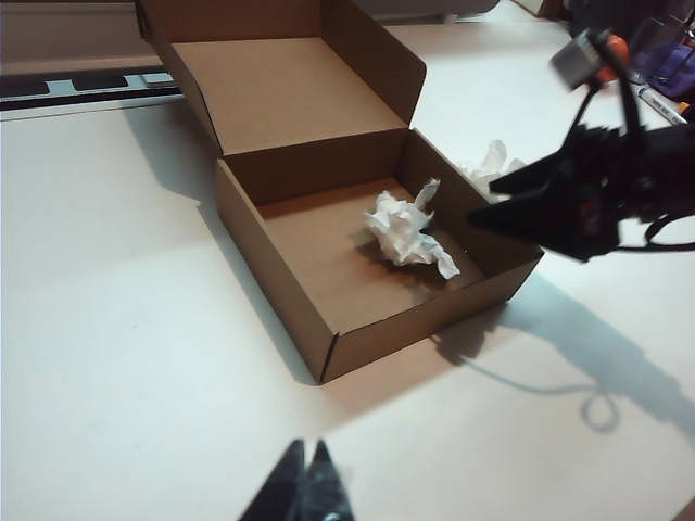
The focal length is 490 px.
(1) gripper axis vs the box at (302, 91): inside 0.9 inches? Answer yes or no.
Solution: no
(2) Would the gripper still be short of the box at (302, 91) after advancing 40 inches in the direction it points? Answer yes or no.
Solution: no
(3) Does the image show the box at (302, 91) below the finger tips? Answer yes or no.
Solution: no
